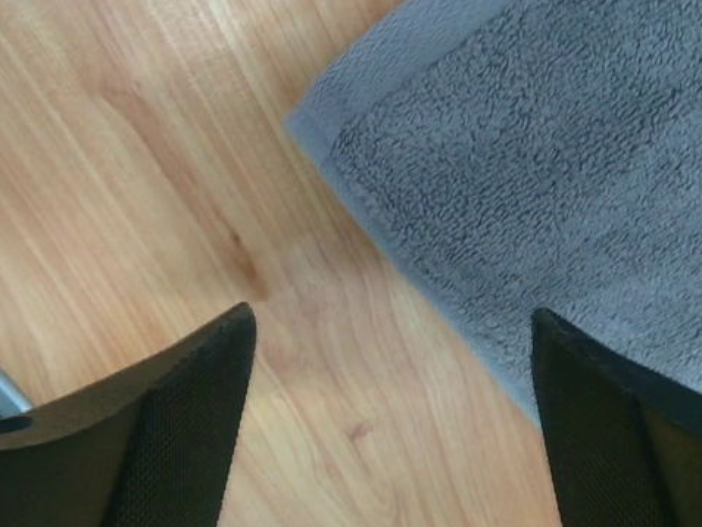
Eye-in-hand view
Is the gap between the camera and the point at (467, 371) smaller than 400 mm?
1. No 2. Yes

2

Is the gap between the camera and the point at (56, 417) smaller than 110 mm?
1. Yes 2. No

1

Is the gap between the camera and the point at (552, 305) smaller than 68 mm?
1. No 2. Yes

1

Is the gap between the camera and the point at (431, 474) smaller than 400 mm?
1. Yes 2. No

1

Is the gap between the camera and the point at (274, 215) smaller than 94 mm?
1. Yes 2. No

2

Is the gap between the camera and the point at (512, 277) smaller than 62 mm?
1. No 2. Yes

1

